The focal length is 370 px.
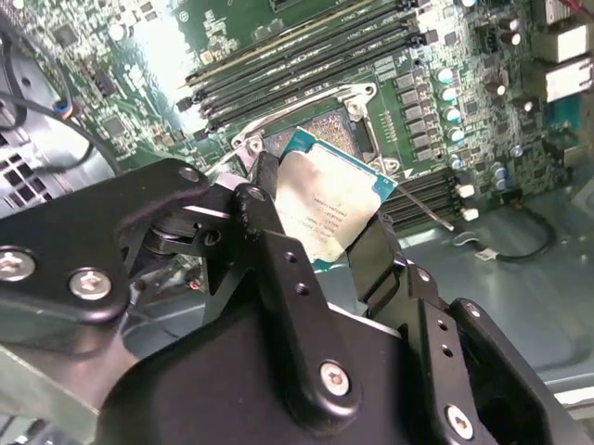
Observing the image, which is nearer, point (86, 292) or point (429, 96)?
point (86, 292)

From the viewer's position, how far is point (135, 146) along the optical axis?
26.1 centimetres

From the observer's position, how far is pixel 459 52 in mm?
222

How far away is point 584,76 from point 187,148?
0.802 feet

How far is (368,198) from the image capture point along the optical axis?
5.62 inches

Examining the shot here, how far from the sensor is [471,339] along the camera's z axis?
10.4 centimetres

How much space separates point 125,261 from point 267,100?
0.177 meters

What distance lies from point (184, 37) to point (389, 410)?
22.9 cm

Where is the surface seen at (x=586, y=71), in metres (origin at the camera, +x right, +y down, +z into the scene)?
(0.158, -0.081, 0.198)

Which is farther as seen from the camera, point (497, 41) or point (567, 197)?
point (567, 197)

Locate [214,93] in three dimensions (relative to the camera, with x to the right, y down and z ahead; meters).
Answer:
(-0.052, -0.082, 0.236)

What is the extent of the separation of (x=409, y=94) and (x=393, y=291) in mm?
157

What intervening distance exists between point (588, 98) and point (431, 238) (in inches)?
5.15

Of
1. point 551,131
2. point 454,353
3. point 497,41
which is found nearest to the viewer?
point 454,353

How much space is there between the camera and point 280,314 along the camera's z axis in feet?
0.230

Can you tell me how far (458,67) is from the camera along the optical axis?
8.90 inches

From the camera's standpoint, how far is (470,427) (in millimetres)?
67

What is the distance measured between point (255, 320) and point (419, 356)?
38 millimetres

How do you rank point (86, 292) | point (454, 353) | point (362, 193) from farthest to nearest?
point (362, 193) > point (454, 353) > point (86, 292)

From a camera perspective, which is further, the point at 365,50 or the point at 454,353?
the point at 365,50

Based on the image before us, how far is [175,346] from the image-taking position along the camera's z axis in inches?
2.52

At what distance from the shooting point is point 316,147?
0.438 feet

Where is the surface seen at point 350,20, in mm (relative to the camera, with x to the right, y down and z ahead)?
(32, -117, 214)
